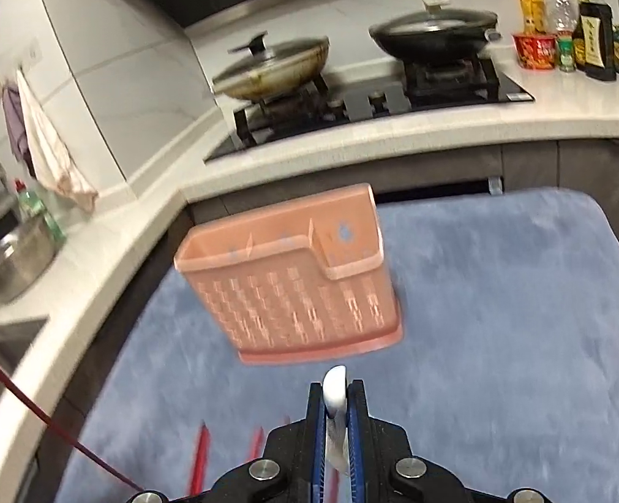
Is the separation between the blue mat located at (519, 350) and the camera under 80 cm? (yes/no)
yes

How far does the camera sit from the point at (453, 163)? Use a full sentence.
The range from the camera to the point at (453, 163) is 67.5 cm.

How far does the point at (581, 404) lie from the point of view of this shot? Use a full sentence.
From where the picture was taken, the point at (581, 404) is about 24.0 cm away.

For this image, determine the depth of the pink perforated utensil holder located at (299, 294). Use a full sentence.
The camera depth at the pink perforated utensil holder located at (299, 294) is 33.2 cm.

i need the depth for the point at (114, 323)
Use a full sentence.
The distance from the camera to the point at (114, 323) is 59.1 cm.

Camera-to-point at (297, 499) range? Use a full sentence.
By my estimate, the point at (297, 499) is 6.3 cm from the camera.

